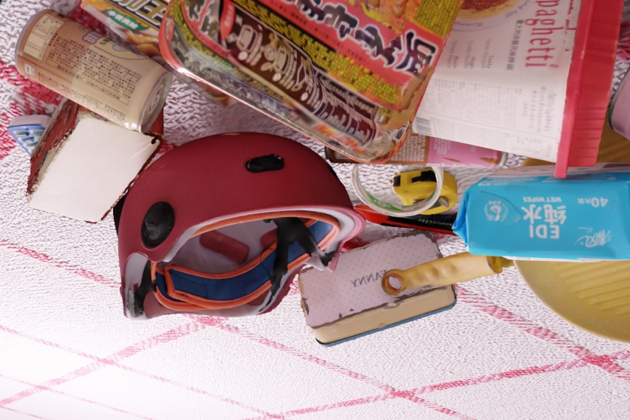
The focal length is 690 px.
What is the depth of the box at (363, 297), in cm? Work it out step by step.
Edge pixels: (300, 299), (442, 255)
Real size ≈ 16.9 cm
Apparent size = sqrt((442 - 300)^2 + (299 - 255)^2) = 149 px
Depth = focal length * real size / apparent size = 690 * 16.9 / 149 = 78.3 cm
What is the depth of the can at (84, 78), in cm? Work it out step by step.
Edge pixels: (20, 34), (164, 106)
Real size ≈ 13.0 cm
Apparent size = sqrt((164 - 20)^2 + (106 - 34)^2) = 161 px
Depth = focal length * real size / apparent size = 690 * 13.0 / 161 = 55.7 cm
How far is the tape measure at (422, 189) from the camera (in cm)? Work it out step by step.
Edge pixels: (393, 189), (457, 189)
Real size ≈ 6.4 cm
Apparent size = 457 - 393 = 64 px
Depth = focal length * real size / apparent size = 690 * 6.4 / 64 = 69.0 cm
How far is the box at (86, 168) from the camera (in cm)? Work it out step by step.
Edge pixels: (32, 151), (159, 151)
Real size ≈ 12.0 cm
Apparent size = 159 - 32 = 127 px
Depth = focal length * real size / apparent size = 690 * 12.0 / 127 = 65.2 cm
